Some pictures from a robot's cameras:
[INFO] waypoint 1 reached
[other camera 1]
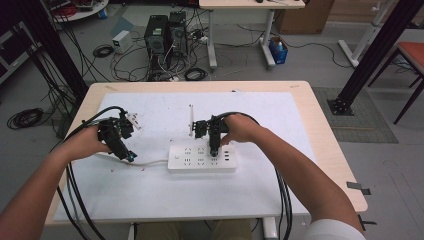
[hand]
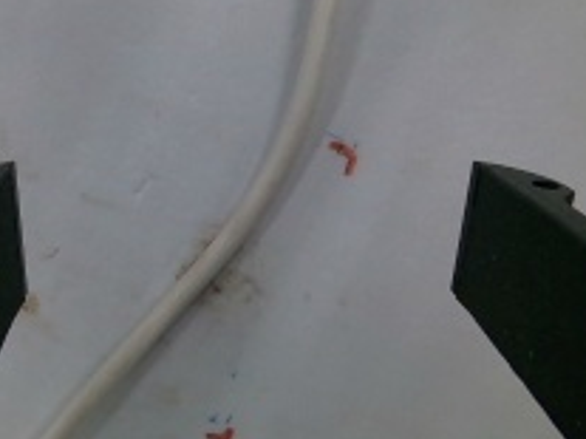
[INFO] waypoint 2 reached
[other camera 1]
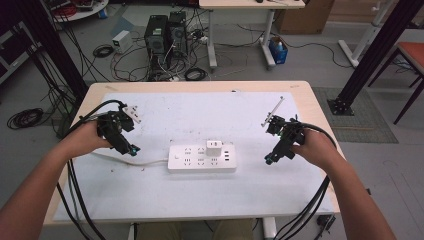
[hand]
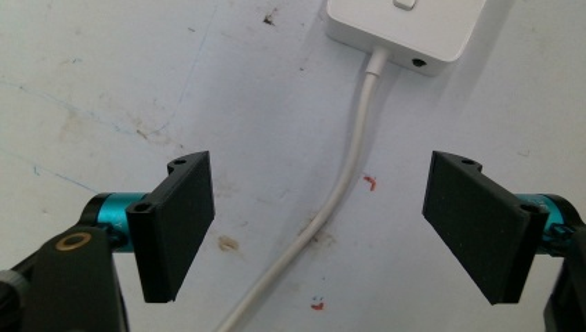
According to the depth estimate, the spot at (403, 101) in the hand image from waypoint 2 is 20.6cm from the camera.
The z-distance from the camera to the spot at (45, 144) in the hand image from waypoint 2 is 23.4cm.
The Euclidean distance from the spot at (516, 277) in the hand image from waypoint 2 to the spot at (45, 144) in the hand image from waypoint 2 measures 30.0cm.
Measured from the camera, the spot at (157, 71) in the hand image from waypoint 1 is 17.9cm away.
